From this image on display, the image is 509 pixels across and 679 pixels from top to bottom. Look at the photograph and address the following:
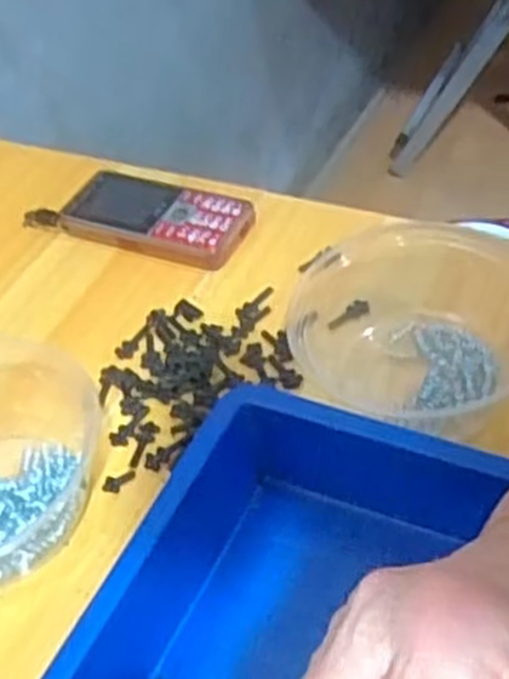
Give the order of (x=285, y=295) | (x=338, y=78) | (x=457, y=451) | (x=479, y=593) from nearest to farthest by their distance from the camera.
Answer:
1. (x=479, y=593)
2. (x=457, y=451)
3. (x=285, y=295)
4. (x=338, y=78)

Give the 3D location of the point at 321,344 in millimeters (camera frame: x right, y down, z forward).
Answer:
(40, 3, 525)

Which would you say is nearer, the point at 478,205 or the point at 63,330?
the point at 63,330

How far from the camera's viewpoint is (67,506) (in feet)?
1.470

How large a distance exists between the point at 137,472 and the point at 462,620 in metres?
0.296

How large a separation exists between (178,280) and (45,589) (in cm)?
21.4

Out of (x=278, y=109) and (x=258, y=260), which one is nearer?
(x=258, y=260)

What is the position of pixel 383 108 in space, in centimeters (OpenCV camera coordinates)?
(22.9, -41.0, 154.8)

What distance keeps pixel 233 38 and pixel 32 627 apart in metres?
0.945

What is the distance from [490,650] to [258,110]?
45.62 inches

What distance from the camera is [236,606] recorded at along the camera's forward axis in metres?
0.420

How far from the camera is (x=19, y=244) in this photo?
64.4 cm

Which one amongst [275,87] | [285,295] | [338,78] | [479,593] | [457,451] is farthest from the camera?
[338,78]

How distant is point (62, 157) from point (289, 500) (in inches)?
14.59

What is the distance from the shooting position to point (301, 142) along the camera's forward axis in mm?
1395

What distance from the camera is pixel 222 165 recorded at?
1.277 metres

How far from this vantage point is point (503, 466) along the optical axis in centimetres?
38.0

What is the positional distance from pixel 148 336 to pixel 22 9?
16.83 inches

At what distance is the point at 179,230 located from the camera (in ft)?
1.941

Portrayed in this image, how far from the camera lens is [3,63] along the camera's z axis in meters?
0.817

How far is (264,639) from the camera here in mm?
410

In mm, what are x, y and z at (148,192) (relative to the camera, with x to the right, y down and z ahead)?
(-72, -102, 624)
